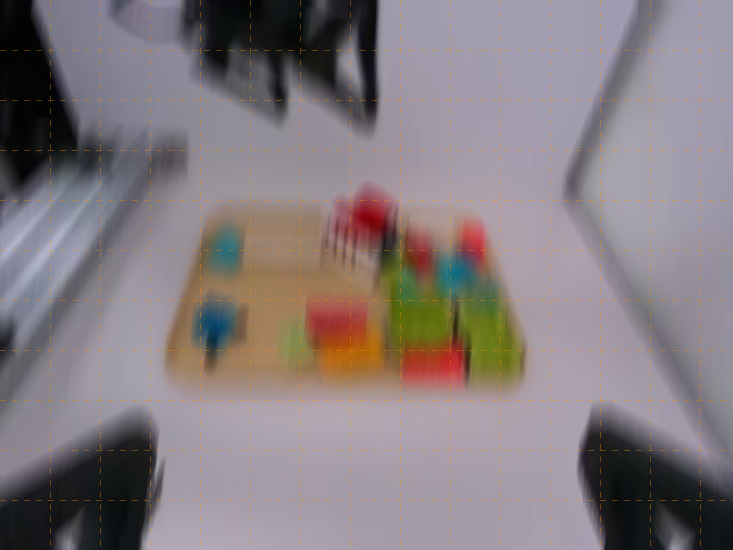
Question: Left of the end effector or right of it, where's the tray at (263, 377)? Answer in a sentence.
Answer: The lateral correction needed for the tray at (263, 377) is to the left.

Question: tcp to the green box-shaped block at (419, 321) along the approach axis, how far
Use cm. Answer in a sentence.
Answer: The remaining forward travel before the fingers are even with the green box-shaped block at (419, 321) is 35.0 cm.

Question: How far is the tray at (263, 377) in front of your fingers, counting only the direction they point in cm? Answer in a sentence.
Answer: The axial distance from the jaws to the tray at (263, 377) is 28.5 cm.

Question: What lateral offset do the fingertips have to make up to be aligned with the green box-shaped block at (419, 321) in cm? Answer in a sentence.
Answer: The left-right offset of the green box-shaped block at (419, 321) with respect to the end effector is 5.4 cm right.

